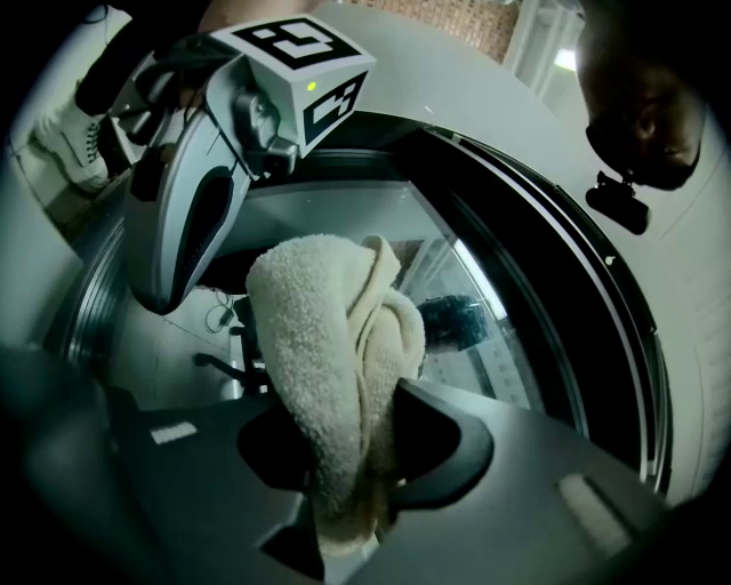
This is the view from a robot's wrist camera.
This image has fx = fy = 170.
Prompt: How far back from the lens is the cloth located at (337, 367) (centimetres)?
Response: approximately 6.3 centimeters

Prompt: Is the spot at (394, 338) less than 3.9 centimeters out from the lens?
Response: nope

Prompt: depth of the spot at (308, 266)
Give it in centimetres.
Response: approximately 6.9 centimeters

